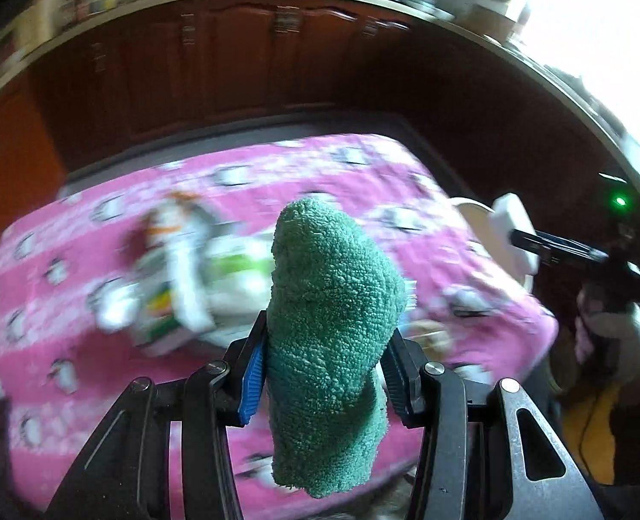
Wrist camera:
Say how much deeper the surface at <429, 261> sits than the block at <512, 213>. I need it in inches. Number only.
3.3
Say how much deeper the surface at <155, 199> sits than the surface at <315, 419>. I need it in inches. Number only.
8.5
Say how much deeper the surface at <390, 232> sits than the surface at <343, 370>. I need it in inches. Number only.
9.6
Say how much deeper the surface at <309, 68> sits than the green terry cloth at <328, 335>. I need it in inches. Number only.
37.6
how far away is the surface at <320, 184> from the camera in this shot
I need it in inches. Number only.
14.0
